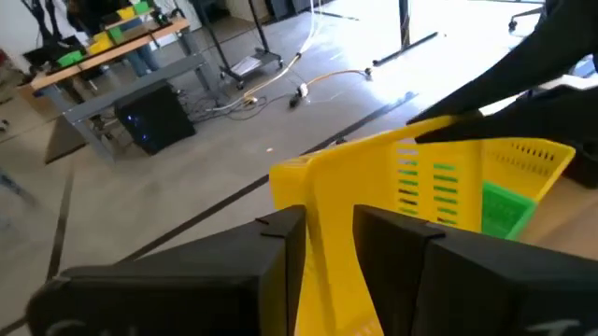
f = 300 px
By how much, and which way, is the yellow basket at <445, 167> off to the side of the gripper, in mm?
right: 80 mm
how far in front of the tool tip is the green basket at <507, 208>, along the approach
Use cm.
23.6 cm
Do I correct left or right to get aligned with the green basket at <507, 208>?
right
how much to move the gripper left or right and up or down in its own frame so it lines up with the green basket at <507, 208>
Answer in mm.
right: 243 mm, then down: 114 mm
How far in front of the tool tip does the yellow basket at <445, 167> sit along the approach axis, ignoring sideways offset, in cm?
8.2 cm
